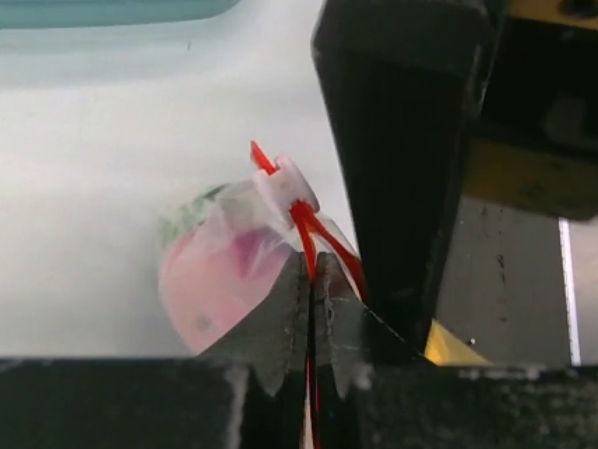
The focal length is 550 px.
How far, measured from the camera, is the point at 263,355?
0.08 metres

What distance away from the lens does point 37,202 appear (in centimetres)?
36.8

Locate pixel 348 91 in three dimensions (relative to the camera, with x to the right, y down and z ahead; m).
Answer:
(0.008, -0.021, 0.086)

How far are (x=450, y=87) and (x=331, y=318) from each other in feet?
0.15

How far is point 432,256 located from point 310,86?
0.35 metres

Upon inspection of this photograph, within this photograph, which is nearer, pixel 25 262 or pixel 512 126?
pixel 512 126

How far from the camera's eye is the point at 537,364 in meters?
0.42

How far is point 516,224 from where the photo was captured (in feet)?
1.48

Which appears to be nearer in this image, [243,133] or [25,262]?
[25,262]

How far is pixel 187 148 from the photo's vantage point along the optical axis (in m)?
0.40

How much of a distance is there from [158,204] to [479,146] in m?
0.29

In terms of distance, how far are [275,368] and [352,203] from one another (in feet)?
0.13

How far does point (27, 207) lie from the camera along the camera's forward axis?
14.42 inches

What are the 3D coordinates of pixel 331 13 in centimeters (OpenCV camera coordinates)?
(0.5, -3.1, 7.9)

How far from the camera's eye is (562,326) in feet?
1.43

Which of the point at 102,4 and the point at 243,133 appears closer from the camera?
the point at 102,4

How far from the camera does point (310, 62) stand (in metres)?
0.45

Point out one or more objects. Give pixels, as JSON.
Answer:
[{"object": "orange-red zipper", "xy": [310, 230]}]
